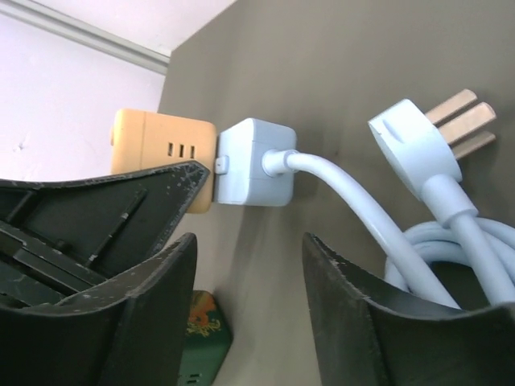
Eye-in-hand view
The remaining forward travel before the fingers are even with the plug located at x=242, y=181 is 2.6 cm.
